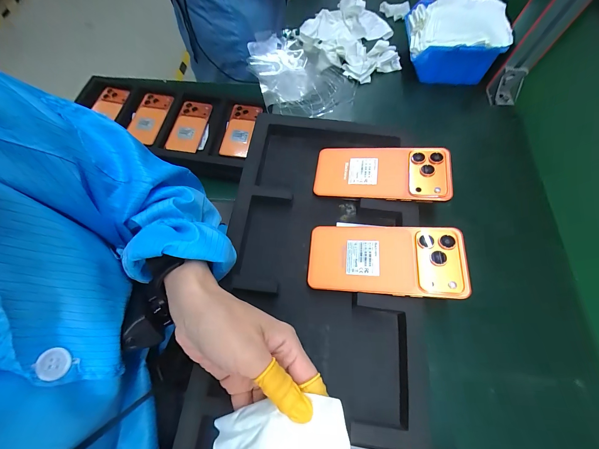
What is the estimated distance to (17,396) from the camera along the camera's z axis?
158 millimetres

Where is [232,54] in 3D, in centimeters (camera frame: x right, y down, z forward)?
(-18.5, -47.2, 72.5)

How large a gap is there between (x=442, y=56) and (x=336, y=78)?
157 millimetres

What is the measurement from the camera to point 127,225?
0.852 ft

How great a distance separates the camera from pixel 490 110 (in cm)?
41.8

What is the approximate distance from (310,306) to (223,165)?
1.375 feet

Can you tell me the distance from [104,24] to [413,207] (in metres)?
1.48

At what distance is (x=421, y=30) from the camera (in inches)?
15.70

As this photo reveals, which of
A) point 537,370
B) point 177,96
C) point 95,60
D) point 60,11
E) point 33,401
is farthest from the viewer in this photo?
point 95,60

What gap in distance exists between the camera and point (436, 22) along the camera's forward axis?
40.4 centimetres

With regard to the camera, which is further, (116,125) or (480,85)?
(480,85)

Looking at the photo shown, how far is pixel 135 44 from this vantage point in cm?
112.9

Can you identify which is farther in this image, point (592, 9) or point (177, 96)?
point (177, 96)

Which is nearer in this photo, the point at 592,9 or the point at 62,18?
the point at 592,9

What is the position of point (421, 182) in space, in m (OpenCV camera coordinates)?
(0.146, -0.050, 0.314)

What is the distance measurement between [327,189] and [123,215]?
8.89 inches

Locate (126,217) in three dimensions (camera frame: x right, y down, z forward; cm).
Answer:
(-16.8, -0.7, 25.5)

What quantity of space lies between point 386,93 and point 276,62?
0.635ft

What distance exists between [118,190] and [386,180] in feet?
0.99

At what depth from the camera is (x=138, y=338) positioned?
0.22 meters

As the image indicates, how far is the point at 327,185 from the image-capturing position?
34.0cm

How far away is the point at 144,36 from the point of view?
3.545 ft

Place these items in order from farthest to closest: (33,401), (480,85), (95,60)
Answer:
(95,60), (480,85), (33,401)
